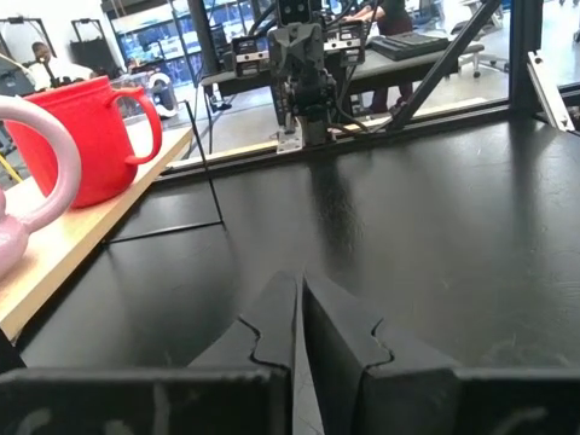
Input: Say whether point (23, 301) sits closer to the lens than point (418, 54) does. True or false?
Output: True
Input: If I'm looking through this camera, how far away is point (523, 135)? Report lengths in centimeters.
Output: 62 cm
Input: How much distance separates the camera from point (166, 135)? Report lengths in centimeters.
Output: 51 cm
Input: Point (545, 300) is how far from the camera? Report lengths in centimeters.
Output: 32 cm
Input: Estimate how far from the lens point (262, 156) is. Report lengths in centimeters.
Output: 79 cm
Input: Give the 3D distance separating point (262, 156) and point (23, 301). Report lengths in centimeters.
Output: 62 cm
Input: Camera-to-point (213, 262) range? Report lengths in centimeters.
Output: 48 cm
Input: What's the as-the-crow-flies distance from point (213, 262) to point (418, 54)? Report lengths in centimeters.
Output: 92 cm
